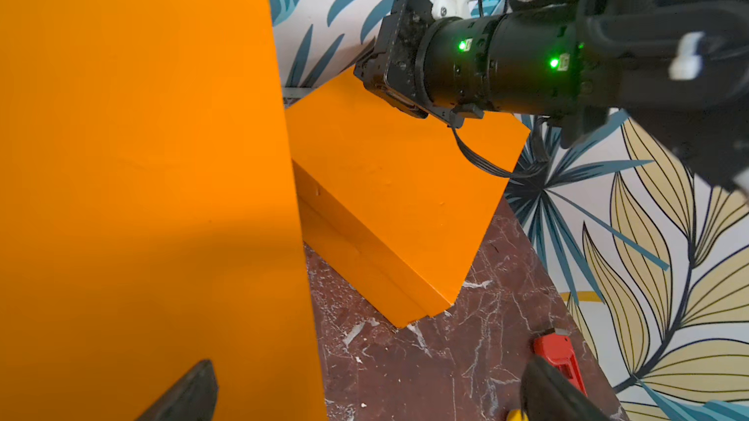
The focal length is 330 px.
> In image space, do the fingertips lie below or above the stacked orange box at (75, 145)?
Below.
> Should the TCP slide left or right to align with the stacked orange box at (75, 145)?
Left.
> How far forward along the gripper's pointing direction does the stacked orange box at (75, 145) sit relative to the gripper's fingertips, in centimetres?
Around 7.1 cm.
